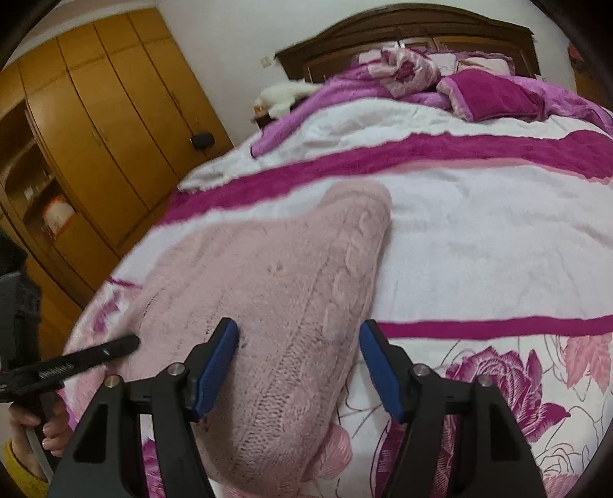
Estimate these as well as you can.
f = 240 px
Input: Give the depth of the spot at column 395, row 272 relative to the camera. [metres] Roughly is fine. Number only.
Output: 0.17
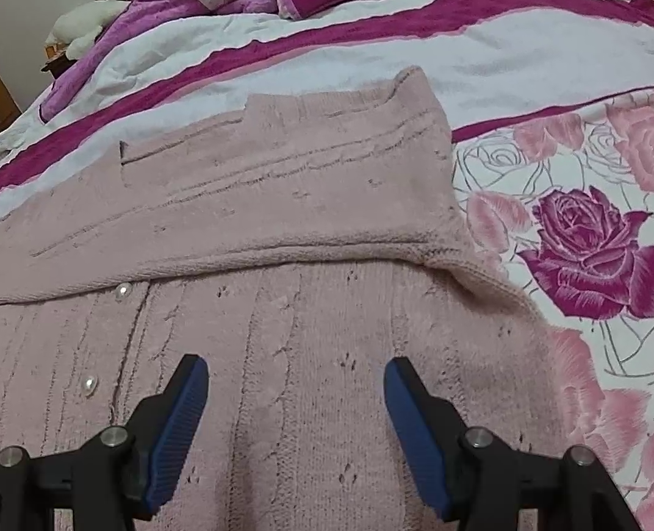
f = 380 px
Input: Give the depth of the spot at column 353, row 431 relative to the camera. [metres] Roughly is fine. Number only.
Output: 0.14
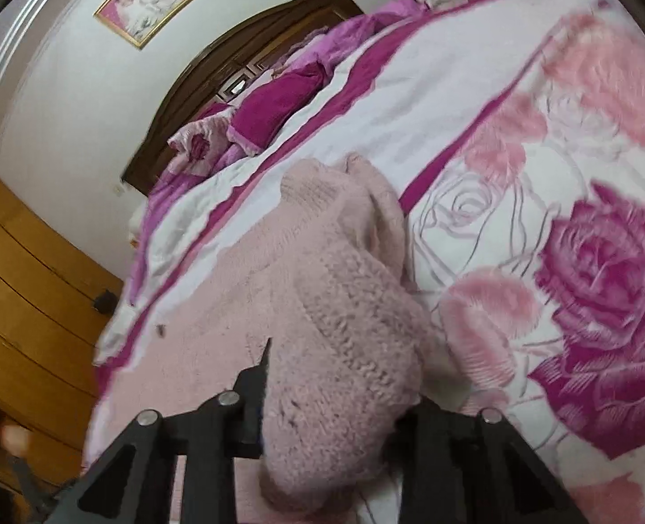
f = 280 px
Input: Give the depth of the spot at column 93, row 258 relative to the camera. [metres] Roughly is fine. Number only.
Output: 1.88
